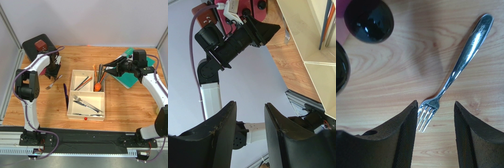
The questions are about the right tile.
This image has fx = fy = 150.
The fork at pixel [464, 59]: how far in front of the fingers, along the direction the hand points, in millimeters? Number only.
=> 33
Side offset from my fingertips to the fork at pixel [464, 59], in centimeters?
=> 2.7 right
